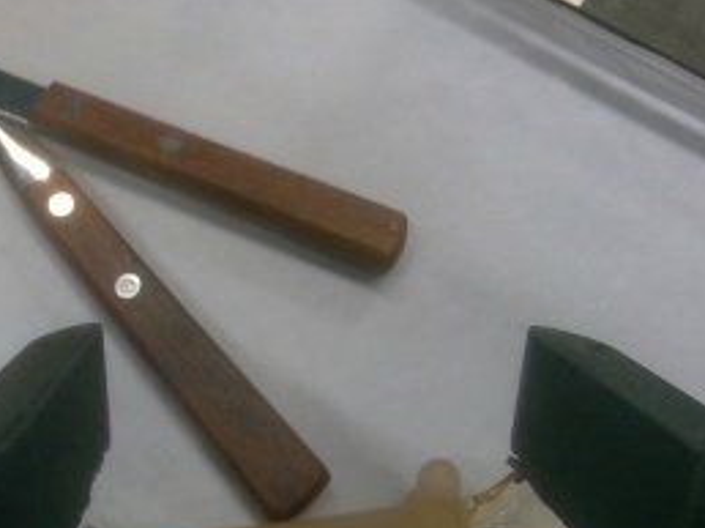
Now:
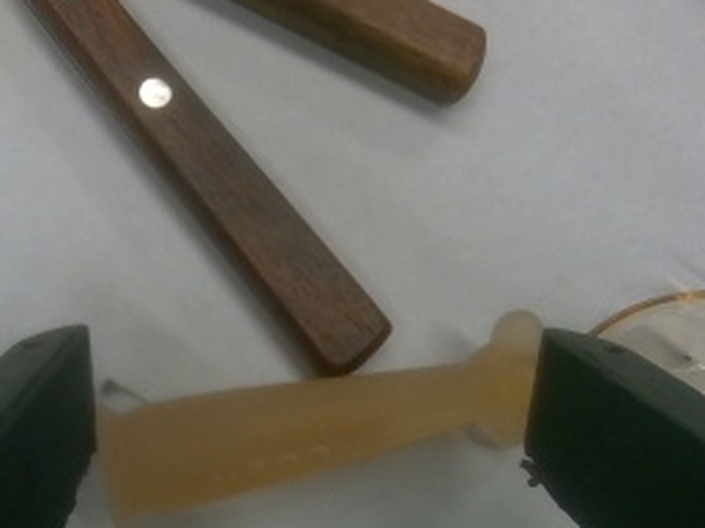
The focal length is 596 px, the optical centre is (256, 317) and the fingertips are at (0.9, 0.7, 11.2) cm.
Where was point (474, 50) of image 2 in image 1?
[394, 233]
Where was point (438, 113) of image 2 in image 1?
[373, 281]
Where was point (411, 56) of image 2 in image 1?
[341, 241]
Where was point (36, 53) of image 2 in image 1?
[38, 255]
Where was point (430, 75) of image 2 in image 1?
[360, 254]
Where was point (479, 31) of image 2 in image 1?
[400, 216]
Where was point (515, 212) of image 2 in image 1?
[444, 364]
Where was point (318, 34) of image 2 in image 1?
[265, 226]
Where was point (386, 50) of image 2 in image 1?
[321, 237]
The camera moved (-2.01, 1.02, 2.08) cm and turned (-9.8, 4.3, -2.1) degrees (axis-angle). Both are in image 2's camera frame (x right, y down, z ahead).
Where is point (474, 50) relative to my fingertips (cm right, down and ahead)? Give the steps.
Same point in image 1: (394, 233)
Lens distortion: small
Corrected for the turn = (394, 233) rotated by (9.8, -4.3, 2.1) degrees = (357, 132)
Disparity in x = 357 − 474 = -117 px
Pixels from centre = 357 − 256 = 101 px
Depth = (focal length × move right − pixels from centre × move ahead) / disparity = (596 × (-2.01) − 101 × 2.08) / (-117) = (-1197.96 − 210.08) / (-117) = -1408.04 / (-117) = 12.0 cm
Right of the camera = (x − centre x) × depth / focal length = (474 − 256) × 12.0 / 596 = 4.4 cm
Down from the camera = (y − centre y) × depth / focal length = (50 − 317) × 12.0 / 596 = -5.4 cm
Offset = (right, down, depth) − fingertips = (4.4, -5.4, 12.0) − (0.9, 0.7, 11.2) = (3.5, -6.1, 0.8) cm
Would closing now pinch that exact spot? no
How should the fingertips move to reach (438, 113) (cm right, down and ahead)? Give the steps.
Same point in image 1: (373, 281)
Lens distortion: small
Corrected for the turn = (373, 281) rotated by (9.8, -4.3, 2.1) degrees = (332, 181)
Disparity in x = 332 − 438 = -106 px
Pixels from centre = 332 − 256 = 76 px
Depth = (focal length × move right − pixels from centre × move ahead) / disparity = (596 × (-2.01) − 76 × 2.08) / (-106) = (-1197.96 − 158.08) / (-106) = -1356.04 / (-106) = 12.8 cm
Right of the camera = (x − centre x) × depth / focal length = (438 − 256) × 12.8 / 596 = 3.9 cm
Down from the camera = (y − centre y) × depth / focal length = (113 − 317) × 12.8 / 596 = -4.4 cm
Offset = (right, down, depth) − fingertips = (3.9, -4.4, 12.8) − (0.9, 0.7, 11.2) = (3.0, -5.1, 1.6) cm
Would closing now pinch that exact spot? no
